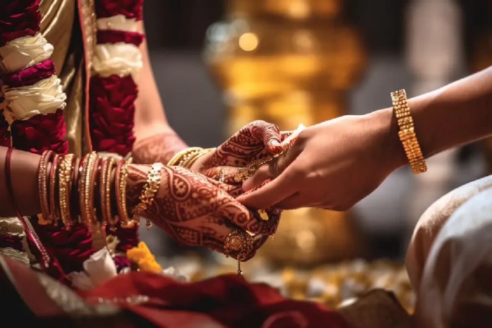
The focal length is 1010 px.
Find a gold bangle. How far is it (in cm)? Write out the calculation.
Location: (408, 131)
Edges: (396, 91), (418, 173)
Apparent size = √((418 − 396)² + (173 − 91)²) = 85 px
Real size ≈ 6.6 cm
Distance from the camera = focal length × real size ÷ apparent size = 1010 × 6.6 ÷ 85 = 78.4 cm
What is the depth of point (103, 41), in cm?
92.0
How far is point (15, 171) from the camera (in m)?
0.766
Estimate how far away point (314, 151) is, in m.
0.782
